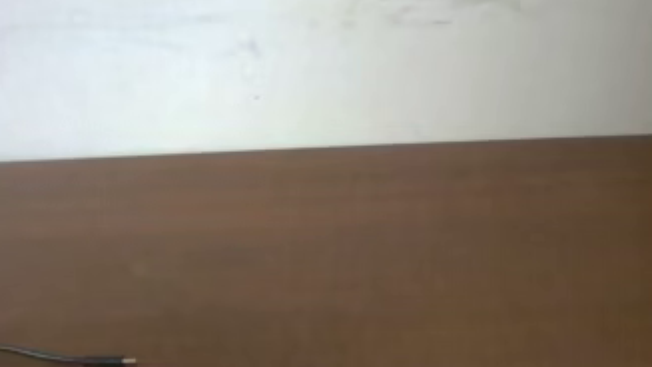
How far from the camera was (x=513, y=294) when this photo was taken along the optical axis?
39.9 centimetres

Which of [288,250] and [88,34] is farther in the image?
[88,34]

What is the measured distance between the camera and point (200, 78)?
61.0 centimetres

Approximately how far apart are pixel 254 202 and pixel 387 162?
0.131 meters

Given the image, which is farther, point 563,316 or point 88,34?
point 88,34

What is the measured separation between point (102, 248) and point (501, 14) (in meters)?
0.383

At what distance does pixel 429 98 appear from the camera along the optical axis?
0.607m

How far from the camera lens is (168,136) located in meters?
0.637

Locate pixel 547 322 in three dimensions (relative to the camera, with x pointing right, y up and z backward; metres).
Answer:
(0.132, -0.083, -0.372)

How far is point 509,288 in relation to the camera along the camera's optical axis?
406mm

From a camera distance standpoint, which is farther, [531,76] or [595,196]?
[531,76]

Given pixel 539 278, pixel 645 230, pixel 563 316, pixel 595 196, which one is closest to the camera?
pixel 563 316

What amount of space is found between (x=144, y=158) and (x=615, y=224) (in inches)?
16.89

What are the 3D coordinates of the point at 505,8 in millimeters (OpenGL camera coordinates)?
(159, 153, -567)

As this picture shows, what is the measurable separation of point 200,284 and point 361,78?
25.8 cm

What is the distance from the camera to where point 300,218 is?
511mm

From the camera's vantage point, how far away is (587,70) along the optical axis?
0.587 m

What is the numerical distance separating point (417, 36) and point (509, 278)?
0.259 meters

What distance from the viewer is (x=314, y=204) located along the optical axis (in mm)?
530

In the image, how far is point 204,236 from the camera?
0.496 metres

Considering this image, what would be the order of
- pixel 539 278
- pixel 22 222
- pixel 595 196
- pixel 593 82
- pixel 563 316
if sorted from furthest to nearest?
pixel 593 82
pixel 22 222
pixel 595 196
pixel 539 278
pixel 563 316

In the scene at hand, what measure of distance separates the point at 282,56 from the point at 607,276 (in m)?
0.340

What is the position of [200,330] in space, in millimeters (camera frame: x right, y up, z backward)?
(-75, -89, -396)
